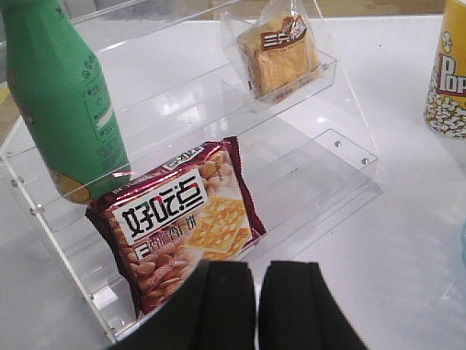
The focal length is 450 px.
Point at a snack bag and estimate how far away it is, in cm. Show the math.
Position in the image: (184, 214)
Edges: (116, 259), (246, 189)
Size in pixels = √((246 - 116)² + (259 - 189)²) = 148 px
Physical size ≈ 13.5 cm
Depth = focal length × physical size / size in pixels = 450 × 13.5 / 148 = 41.0 cm
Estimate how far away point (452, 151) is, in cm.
58.5
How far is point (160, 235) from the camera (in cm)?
38.4
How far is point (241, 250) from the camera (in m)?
0.45
